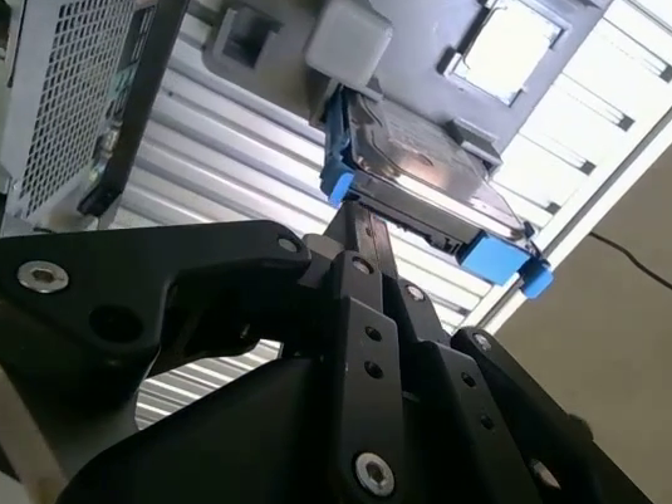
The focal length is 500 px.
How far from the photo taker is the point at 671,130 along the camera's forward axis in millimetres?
358

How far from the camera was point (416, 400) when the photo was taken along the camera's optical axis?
9.3 cm

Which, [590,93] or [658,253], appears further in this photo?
[658,253]

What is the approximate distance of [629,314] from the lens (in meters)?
1.496

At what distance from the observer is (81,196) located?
1.066 feet

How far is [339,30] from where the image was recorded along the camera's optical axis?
0.625 feet

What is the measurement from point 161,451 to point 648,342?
5.992 ft

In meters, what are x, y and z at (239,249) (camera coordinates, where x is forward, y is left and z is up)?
(0.100, 0.019, 0.001)

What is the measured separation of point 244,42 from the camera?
30.3 cm

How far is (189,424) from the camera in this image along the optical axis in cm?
6.6

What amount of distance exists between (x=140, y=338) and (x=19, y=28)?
15.1cm

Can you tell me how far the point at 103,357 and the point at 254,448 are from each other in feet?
0.076

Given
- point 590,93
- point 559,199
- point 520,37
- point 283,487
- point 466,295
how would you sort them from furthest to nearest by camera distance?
point 466,295 → point 559,199 → point 590,93 → point 520,37 → point 283,487

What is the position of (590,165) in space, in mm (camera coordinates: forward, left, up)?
(374, -194, 66)

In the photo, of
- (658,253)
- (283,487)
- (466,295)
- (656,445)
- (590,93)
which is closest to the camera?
(283,487)

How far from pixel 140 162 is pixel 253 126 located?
92 mm

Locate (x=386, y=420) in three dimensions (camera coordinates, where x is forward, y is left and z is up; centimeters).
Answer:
(7.3, -0.7, -2.5)

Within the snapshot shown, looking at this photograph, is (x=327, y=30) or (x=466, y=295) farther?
(x=466, y=295)

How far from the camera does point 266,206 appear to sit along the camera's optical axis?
0.392 metres

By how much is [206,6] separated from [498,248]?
0.237 m

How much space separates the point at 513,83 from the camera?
0.321m

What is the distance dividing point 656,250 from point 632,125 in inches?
48.05

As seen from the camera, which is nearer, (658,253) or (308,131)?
(308,131)
